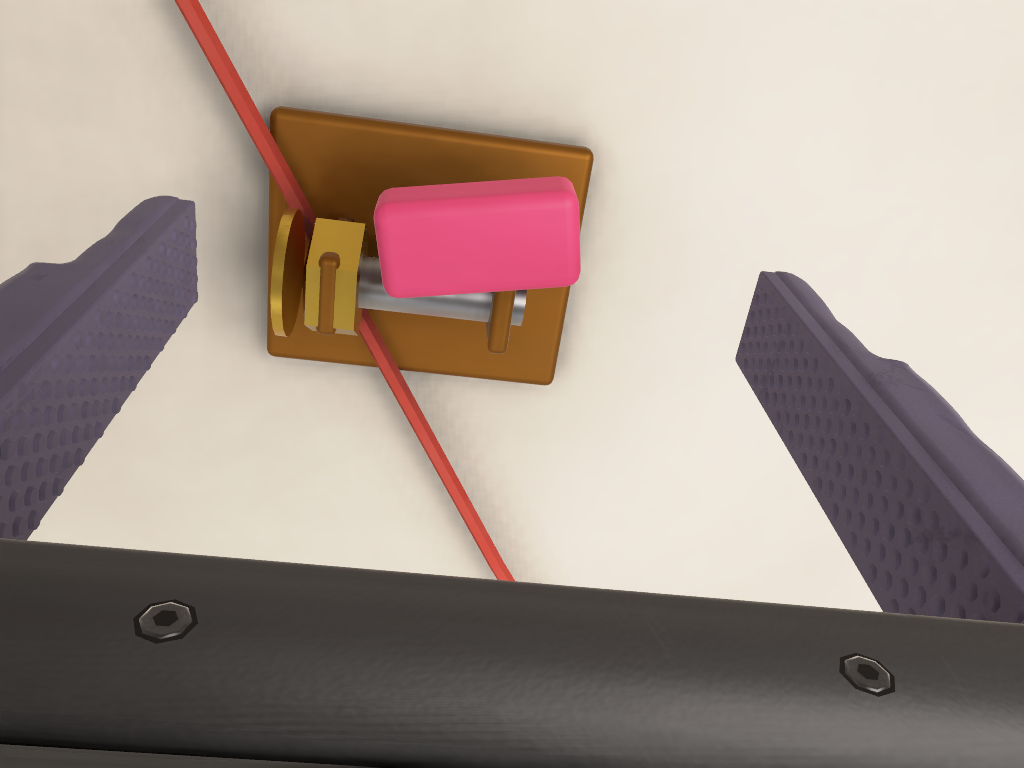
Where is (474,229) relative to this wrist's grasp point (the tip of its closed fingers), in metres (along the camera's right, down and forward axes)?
(-0.002, -0.015, 0.015)

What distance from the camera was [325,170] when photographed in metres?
0.273

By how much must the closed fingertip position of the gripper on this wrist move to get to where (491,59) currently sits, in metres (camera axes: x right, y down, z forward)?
(0.001, -0.075, 0.063)

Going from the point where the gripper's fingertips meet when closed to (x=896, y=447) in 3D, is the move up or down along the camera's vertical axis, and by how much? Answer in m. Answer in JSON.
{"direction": "down", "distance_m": 0.033}

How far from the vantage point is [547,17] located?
0.265 meters

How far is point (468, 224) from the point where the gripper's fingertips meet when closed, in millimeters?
22

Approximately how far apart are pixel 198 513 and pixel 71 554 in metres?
0.284

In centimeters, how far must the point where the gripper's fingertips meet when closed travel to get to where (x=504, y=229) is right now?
2.3

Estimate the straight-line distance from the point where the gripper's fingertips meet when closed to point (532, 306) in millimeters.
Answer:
92

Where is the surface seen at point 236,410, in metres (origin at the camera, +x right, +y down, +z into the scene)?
(-0.100, 0.010, 0.323)

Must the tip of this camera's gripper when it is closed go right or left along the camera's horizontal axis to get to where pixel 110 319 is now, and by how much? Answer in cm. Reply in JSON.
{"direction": "left", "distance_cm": 6.0}

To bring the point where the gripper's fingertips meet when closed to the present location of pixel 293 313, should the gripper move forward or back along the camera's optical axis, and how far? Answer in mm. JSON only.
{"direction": "forward", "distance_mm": 64}

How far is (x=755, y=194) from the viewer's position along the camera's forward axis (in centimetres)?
29.2

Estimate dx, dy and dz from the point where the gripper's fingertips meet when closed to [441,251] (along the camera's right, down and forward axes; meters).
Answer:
(-0.010, -0.010, 0.017)

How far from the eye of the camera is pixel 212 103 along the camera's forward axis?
0.273 meters

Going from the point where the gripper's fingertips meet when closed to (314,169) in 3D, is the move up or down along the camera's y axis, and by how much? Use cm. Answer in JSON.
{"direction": "up", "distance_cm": 4.3}

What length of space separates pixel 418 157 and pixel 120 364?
140 millimetres

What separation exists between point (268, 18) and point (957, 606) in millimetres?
238

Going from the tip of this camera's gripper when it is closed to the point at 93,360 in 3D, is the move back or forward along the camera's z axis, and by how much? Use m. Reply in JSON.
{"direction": "back", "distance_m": 0.064}

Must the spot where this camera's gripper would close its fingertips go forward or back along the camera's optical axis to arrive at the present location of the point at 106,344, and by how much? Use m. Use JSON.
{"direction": "back", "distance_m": 0.059}
